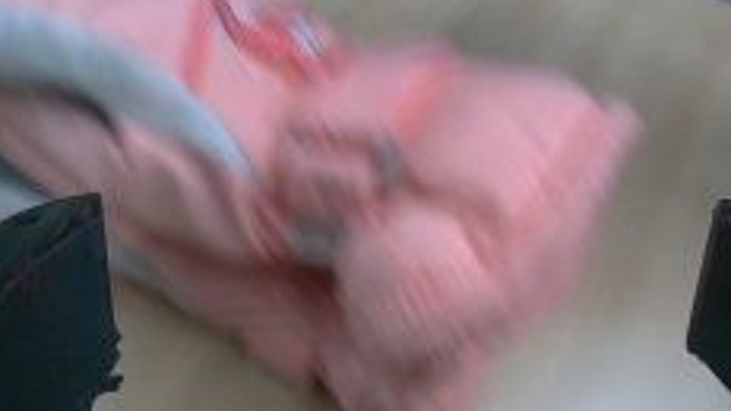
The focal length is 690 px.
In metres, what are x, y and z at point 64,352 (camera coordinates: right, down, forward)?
(-0.034, 0.017, 0.076)

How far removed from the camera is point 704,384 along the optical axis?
0.240 metres

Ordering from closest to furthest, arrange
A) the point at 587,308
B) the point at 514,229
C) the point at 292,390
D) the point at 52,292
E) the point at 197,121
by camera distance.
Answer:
the point at 52,292 < the point at 514,229 < the point at 197,121 < the point at 292,390 < the point at 587,308

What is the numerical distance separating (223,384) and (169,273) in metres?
0.037

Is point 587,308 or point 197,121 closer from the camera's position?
point 197,121

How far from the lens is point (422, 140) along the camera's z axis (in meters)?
0.158

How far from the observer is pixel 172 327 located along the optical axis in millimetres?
213

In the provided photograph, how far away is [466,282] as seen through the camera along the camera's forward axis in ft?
0.467

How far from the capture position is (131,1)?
18.5cm

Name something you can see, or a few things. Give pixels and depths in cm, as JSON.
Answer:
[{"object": "gloves", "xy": [302, 200], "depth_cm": 16.5}]

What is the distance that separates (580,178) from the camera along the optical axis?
0.514 ft

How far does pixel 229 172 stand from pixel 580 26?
0.242 m

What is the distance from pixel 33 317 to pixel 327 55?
13.4 centimetres

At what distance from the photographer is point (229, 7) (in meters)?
0.194

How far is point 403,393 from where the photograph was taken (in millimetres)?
174

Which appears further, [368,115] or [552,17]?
[552,17]

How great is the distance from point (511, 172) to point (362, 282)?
0.040m

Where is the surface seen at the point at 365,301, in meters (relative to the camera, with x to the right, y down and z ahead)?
(0.000, 0.021, 0.147)
